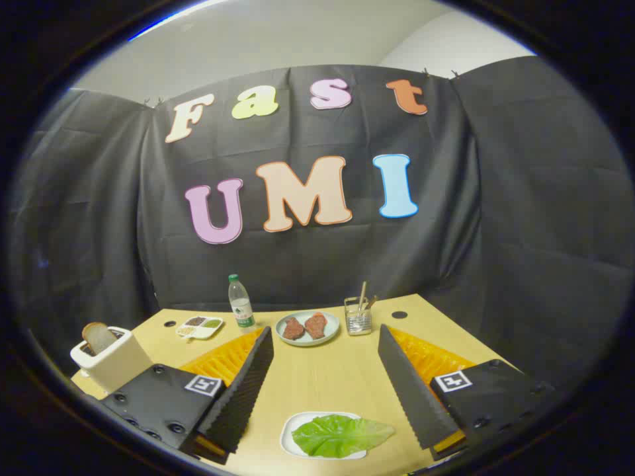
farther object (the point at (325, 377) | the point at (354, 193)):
the point at (354, 193)
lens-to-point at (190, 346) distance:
21.8 inches
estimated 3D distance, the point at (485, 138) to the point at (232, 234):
51.4 inches
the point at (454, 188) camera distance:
32.3 inches
